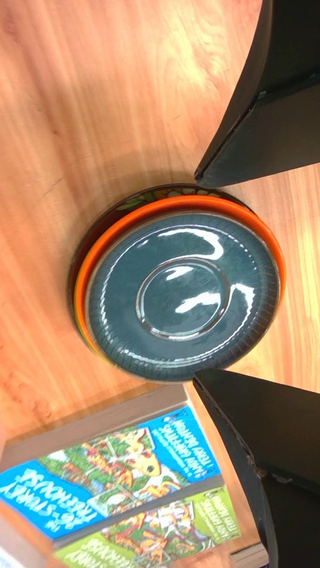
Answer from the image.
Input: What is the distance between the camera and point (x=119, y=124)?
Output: 20.3 cm.
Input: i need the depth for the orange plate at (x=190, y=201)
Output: 20.0 cm.
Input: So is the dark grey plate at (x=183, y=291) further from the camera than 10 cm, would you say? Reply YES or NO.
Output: YES.
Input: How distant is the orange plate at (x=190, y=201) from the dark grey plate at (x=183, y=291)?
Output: 5.8 cm.
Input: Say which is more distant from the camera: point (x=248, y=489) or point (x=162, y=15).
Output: Point (x=162, y=15).
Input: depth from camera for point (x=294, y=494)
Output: 6.8 cm.
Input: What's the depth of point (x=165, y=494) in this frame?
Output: 34.9 cm.
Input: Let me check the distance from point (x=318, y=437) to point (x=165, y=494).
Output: 31.8 cm.
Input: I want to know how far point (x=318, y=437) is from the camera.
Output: 9.1 cm.
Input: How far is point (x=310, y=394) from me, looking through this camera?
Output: 12.3 cm.
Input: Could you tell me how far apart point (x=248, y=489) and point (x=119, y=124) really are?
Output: 20.0 cm.
